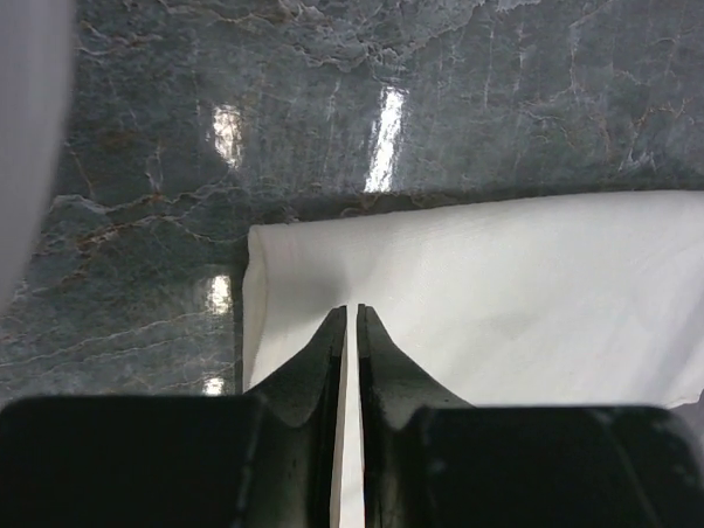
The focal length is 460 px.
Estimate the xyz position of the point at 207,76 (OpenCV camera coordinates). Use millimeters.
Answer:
(-38, -49, 119)

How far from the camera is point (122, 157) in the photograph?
0.118m

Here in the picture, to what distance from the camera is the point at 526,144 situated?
0.189 m

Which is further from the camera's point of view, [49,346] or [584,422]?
[49,346]

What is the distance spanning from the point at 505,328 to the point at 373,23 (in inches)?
7.27

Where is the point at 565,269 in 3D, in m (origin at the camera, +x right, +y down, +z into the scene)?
(0.120, 0.003, 0.255)

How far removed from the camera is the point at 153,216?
12.9 centimetres

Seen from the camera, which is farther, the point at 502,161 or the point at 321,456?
the point at 502,161

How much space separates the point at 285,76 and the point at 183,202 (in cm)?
4.6

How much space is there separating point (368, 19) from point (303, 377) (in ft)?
0.342

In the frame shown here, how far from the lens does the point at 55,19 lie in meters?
0.099

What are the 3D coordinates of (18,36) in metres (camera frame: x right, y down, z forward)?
(-0.072, -0.049, 0.098)

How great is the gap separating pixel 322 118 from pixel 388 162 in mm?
31

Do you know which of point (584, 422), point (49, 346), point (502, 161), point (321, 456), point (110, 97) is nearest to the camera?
point (584, 422)

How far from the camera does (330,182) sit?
0.498 ft

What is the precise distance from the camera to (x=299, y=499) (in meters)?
0.063

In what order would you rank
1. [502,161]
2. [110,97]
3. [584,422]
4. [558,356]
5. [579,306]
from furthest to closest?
[558,356] → [579,306] → [502,161] → [110,97] → [584,422]

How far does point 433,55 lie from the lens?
0.148 m

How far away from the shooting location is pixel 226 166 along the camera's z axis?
13.3 cm

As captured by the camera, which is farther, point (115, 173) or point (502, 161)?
point (502, 161)

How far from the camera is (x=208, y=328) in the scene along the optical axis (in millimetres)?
156

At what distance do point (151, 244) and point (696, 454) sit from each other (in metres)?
0.132

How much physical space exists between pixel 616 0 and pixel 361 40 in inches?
4.53
